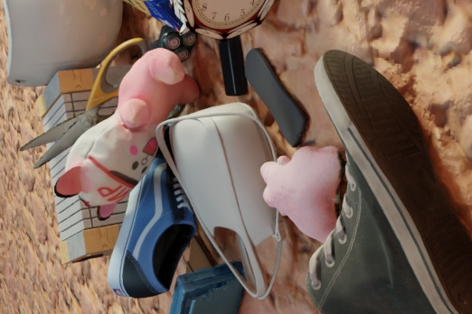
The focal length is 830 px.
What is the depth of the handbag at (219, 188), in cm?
92.2
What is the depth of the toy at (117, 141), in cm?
100.1
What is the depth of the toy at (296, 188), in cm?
80.5
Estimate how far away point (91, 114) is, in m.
1.068
